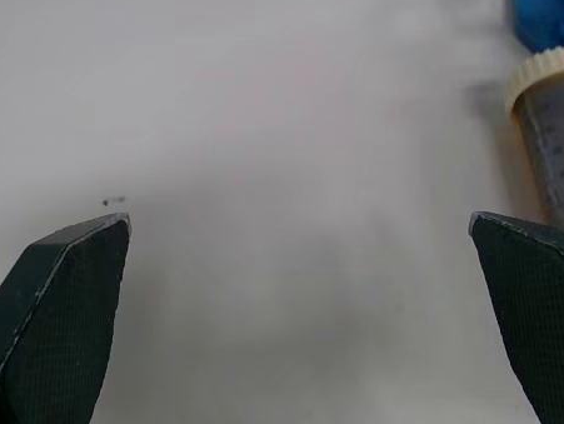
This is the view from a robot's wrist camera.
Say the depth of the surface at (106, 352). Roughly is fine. 9 centimetres
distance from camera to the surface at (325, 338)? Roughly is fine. 15 centimetres
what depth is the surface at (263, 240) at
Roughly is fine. 17 centimetres
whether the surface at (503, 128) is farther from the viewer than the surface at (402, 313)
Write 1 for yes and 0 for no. 1
